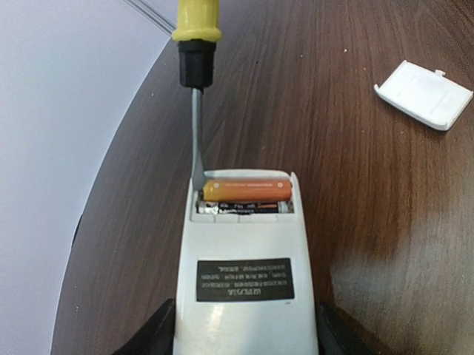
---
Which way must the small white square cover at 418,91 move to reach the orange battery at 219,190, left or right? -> left
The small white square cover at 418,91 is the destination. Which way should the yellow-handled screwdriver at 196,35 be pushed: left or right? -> right
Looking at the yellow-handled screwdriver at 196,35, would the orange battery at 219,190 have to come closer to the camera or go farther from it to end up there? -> closer
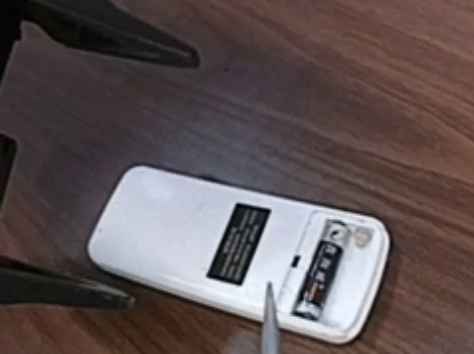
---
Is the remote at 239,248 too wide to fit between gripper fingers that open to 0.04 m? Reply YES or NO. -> YES
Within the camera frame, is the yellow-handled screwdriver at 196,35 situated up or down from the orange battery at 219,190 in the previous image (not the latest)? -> up
